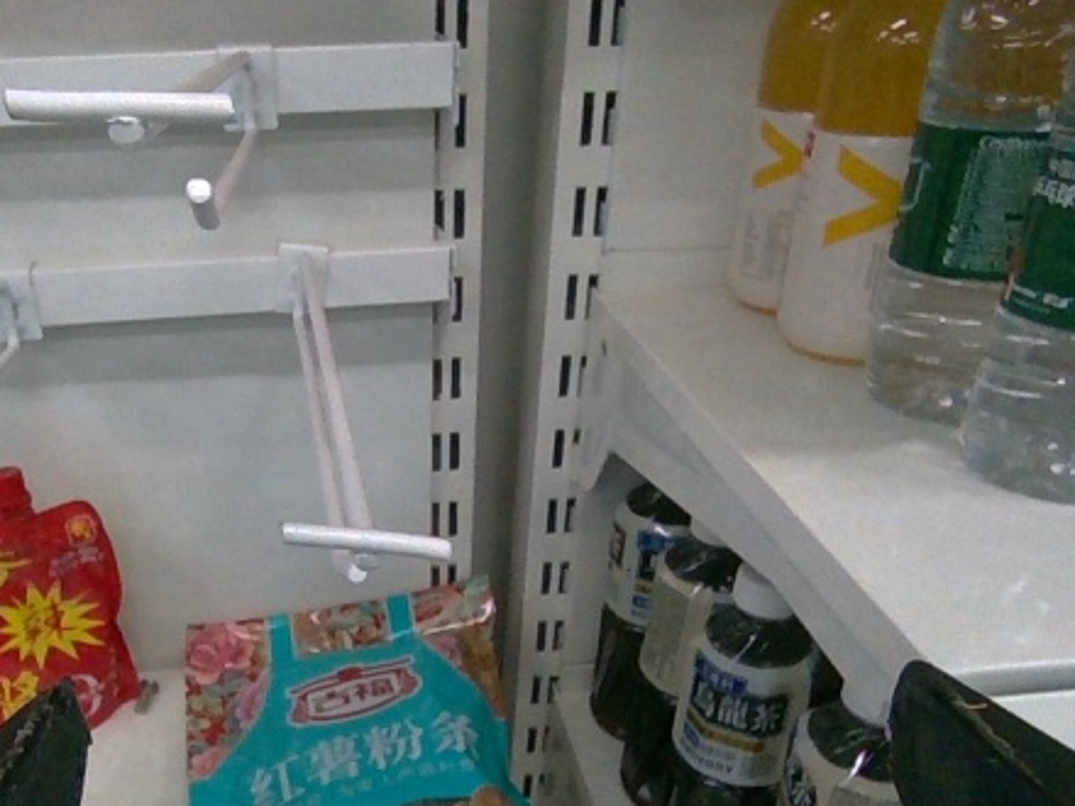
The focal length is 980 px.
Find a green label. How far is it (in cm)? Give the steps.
Position in the image: (971, 177)
Opposite edges: (952, 277), (983, 131)
Apparent size = sqrt((983 - 952)**2 + (277 - 131)**2) = 149 px
Physical size ~ 5.3 cm
Distance from the camera = focal length * physical size / apparent size = 980 * 5.3 / 149 = 34.9 cm
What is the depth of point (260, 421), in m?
0.574
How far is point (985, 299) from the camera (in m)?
0.373
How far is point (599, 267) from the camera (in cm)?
55.7
